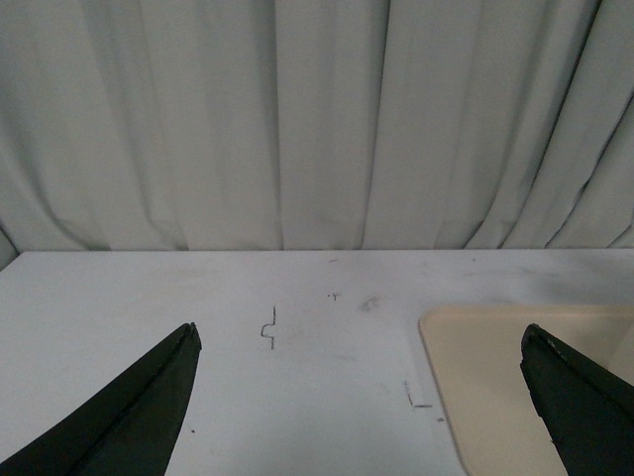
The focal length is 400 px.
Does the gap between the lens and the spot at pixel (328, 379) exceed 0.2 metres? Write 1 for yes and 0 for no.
1
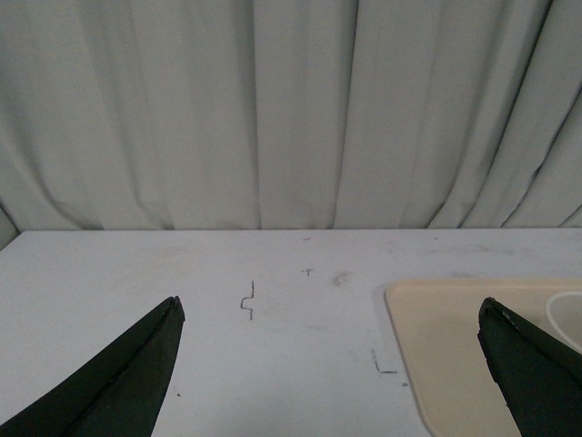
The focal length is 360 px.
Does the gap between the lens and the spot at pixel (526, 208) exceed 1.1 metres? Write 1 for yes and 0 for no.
0
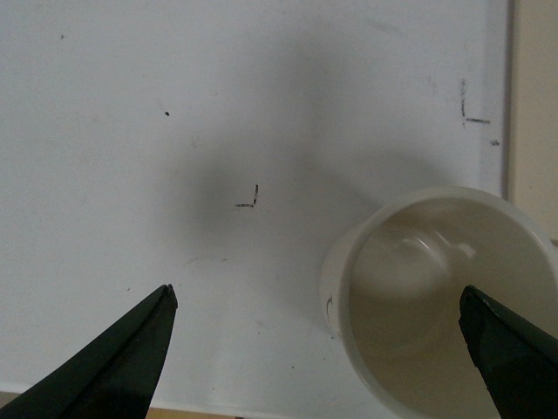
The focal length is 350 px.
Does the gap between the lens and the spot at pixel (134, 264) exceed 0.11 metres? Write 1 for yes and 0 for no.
1
